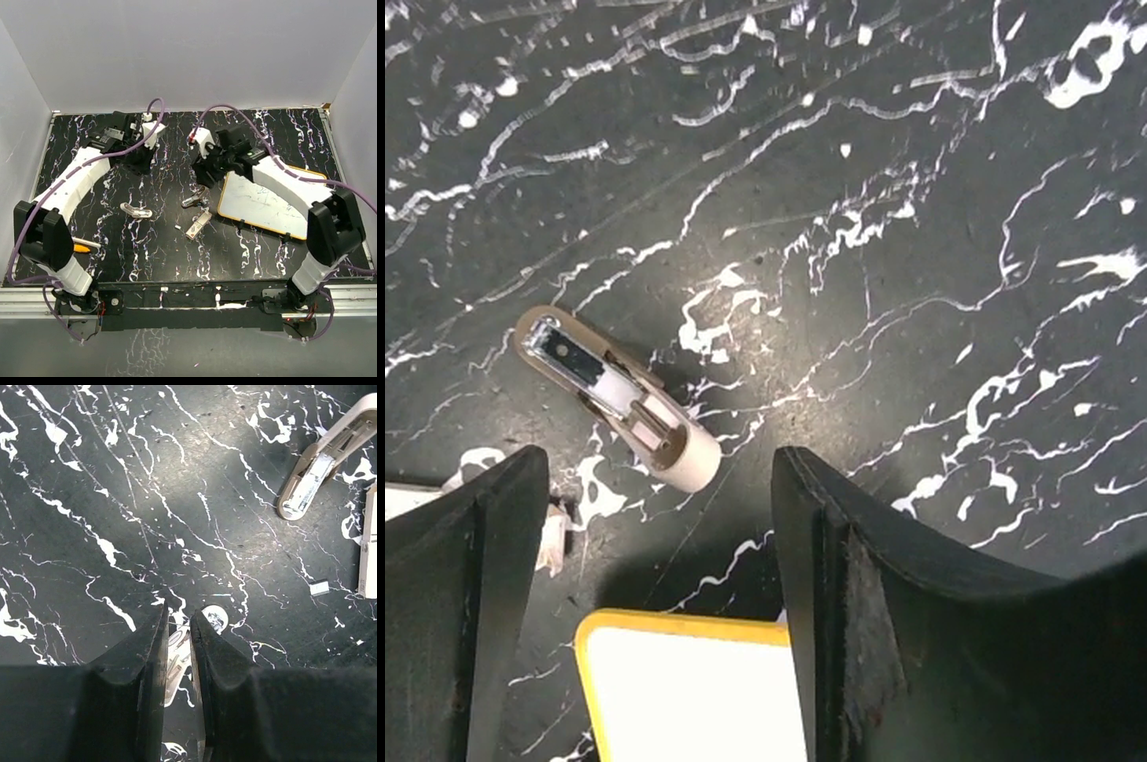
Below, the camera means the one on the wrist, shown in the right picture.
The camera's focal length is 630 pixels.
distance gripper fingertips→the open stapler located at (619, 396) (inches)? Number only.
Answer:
4.2
